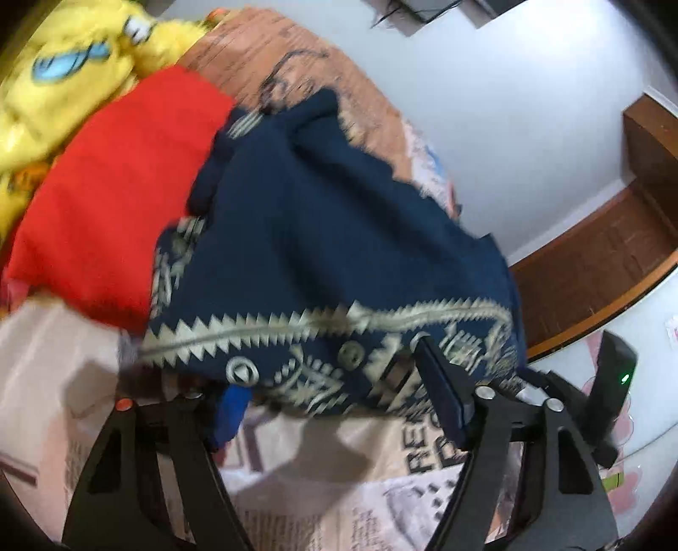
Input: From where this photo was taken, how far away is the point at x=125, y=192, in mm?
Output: 96
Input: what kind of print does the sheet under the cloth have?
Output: It has newspaper-style printed text on a pale background.
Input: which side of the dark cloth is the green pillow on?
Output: the pillow is red, not green; it's on the left
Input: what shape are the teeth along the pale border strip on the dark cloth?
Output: They're small pointed triangles in a row.
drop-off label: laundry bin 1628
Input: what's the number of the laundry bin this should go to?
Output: bin 1628
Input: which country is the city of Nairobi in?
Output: Nairobi is in Kenya.
